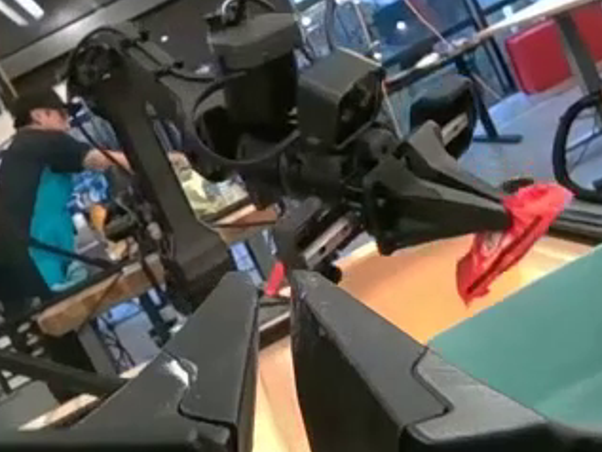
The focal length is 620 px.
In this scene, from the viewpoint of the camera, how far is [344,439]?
0.083m

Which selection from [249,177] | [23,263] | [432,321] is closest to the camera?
[249,177]

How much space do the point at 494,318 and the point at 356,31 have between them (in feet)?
14.408

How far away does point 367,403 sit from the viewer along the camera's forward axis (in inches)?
2.95

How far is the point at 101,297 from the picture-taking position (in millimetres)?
1756

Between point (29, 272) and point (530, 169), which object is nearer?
point (29, 272)

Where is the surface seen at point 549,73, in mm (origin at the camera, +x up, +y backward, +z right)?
(1144, -4792, 1832)

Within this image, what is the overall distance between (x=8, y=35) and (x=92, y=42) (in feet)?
12.909

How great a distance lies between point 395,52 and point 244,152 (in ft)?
14.319

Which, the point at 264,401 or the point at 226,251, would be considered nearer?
the point at 264,401

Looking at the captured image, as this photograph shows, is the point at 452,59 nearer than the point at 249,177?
No

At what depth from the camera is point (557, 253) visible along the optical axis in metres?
0.656

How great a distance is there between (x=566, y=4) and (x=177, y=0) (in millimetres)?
2429

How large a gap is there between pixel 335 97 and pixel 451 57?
4.425 m

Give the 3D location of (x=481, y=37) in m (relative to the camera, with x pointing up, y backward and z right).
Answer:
(1.287, -4.309, 1.209)

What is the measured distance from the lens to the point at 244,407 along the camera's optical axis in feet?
0.215

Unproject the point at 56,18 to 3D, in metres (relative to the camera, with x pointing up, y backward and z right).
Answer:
(1.418, -3.988, -1.668)

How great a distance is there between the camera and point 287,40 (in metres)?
0.407

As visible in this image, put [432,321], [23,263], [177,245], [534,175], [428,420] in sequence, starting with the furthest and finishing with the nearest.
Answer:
[534,175], [23,263], [177,245], [432,321], [428,420]

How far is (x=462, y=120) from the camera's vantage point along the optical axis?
1.447ft

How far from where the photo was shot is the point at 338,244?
0.381 metres

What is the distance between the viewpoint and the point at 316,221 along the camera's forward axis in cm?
36.8

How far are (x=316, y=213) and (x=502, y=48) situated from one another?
4.845 metres
